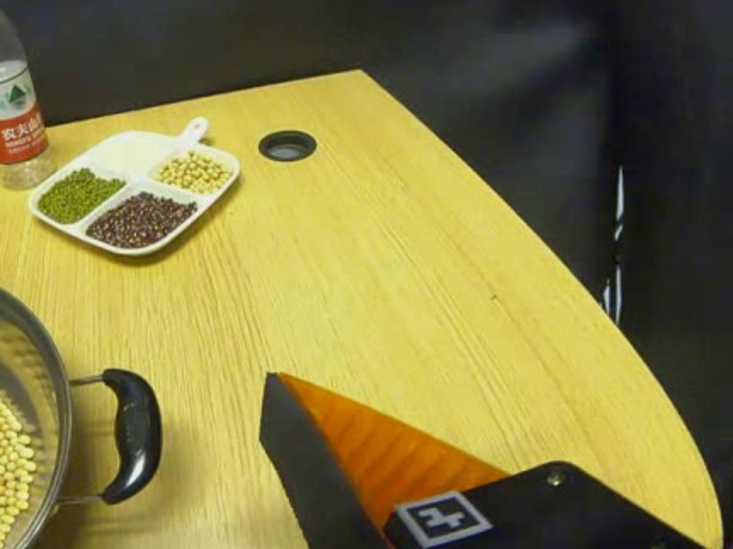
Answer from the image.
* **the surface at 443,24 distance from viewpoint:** 61.4cm
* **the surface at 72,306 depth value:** 34.0cm
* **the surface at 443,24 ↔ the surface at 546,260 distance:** 39.1cm
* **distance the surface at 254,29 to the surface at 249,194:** 25.4cm
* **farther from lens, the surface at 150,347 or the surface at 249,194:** the surface at 249,194
